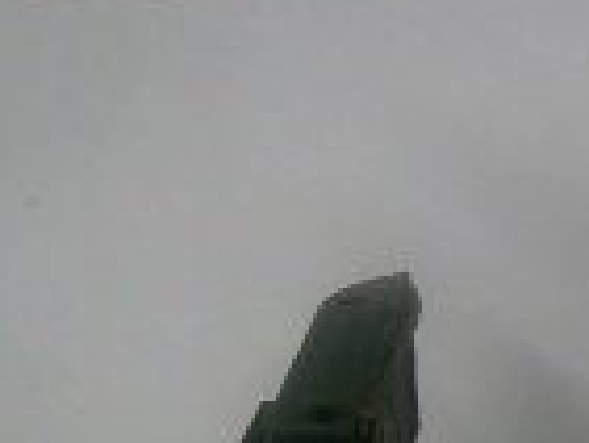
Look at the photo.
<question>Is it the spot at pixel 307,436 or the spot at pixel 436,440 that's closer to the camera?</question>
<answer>The spot at pixel 307,436.</answer>
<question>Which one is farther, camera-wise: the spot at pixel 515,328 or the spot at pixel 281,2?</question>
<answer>The spot at pixel 281,2.</answer>
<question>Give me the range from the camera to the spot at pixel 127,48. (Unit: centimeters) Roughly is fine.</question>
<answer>23 centimeters.</answer>
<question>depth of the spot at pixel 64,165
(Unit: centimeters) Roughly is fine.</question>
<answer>22 centimeters.</answer>
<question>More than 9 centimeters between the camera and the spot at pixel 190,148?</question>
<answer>Yes.</answer>
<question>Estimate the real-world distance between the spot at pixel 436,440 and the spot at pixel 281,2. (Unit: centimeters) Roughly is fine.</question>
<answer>12 centimeters.</answer>
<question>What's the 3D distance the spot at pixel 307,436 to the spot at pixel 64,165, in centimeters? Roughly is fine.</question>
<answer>15 centimeters.</answer>
